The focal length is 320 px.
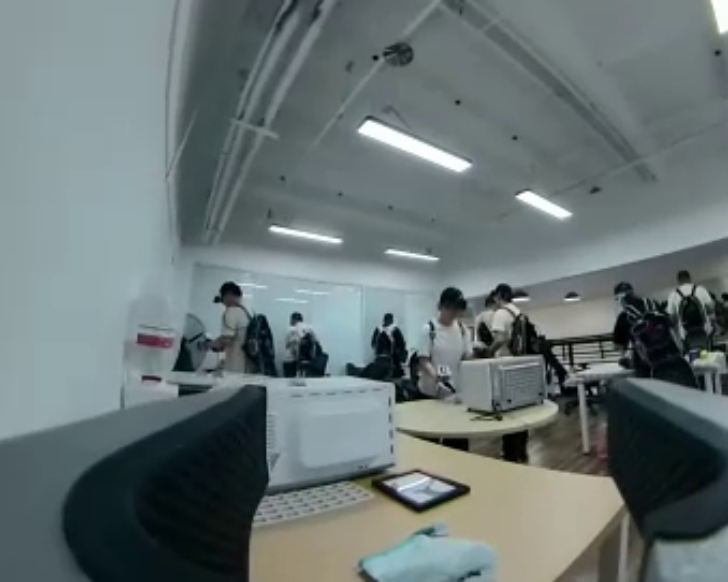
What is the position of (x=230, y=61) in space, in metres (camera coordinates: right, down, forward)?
(-1.423, -2.143, 2.694)

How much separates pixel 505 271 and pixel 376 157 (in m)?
3.506

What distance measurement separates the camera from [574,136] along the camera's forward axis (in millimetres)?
3267

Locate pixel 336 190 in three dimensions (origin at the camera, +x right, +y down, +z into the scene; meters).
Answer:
(-0.540, -1.777, 5.672)

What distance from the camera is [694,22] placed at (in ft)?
3.897

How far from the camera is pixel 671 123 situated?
2443mm

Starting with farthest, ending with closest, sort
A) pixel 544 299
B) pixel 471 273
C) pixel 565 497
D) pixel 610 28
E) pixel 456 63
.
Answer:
pixel 471 273, pixel 544 299, pixel 456 63, pixel 610 28, pixel 565 497

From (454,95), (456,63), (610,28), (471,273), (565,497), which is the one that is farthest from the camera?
(471,273)

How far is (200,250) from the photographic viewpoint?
5.630 meters

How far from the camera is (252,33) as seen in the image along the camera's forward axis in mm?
2363

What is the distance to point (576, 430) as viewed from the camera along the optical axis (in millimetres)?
3268

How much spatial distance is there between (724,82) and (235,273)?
753.0cm

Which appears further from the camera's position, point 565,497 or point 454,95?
point 454,95

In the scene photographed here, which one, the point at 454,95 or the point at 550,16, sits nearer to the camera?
the point at 550,16

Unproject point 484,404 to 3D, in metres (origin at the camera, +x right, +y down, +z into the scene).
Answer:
(0.593, 0.609, 1.588)

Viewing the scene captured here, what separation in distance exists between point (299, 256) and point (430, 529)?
5965 mm

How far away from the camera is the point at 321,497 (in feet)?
2.476

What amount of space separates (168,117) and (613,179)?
18.754 ft

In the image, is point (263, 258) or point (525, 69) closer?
point (525, 69)

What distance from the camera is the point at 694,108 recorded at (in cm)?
208.0

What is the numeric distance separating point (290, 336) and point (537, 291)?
14.722ft

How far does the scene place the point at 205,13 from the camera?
132.4 cm

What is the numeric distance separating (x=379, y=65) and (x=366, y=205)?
4.280 metres
